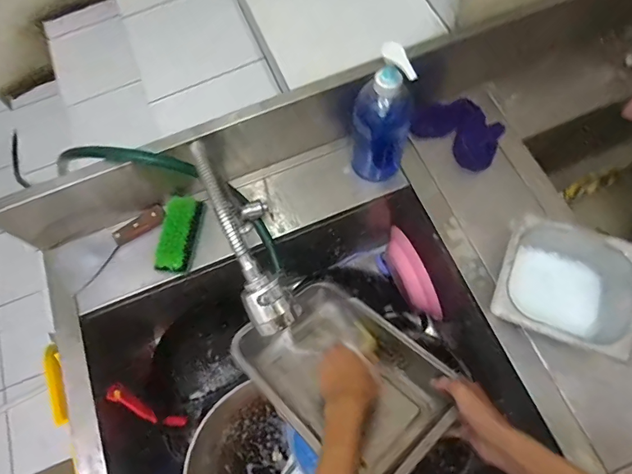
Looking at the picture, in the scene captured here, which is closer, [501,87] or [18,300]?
[501,87]

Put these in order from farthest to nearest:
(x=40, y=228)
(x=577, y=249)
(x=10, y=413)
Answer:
1. (x=10, y=413)
2. (x=40, y=228)
3. (x=577, y=249)

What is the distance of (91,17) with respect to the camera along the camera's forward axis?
1.376 metres

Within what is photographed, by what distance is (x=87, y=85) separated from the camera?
121.0 centimetres

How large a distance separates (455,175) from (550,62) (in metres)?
0.404

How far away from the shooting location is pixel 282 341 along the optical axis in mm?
699

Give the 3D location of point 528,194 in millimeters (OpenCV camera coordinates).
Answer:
(362, -72, 698)

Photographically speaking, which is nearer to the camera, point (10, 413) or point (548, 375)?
point (548, 375)

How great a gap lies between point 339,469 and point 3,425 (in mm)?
1441

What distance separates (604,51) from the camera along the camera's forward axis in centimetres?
79.6

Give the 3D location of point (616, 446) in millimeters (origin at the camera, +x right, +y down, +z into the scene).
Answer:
(409, 285, 558)

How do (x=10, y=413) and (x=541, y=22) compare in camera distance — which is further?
(x=10, y=413)

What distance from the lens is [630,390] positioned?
22.85 inches

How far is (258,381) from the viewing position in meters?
0.579

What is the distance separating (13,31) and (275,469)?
5.514 ft

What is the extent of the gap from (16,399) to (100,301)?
1073 mm

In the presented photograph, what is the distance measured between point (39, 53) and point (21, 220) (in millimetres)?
1205

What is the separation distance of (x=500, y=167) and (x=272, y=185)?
1.333 ft

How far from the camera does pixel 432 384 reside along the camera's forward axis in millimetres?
580

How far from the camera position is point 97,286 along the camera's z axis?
2.262ft

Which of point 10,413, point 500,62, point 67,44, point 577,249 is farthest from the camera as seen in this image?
point 10,413

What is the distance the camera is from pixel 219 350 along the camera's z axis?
68.8 centimetres

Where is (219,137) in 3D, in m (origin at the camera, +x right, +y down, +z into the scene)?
(-0.163, -0.167, 0.692)
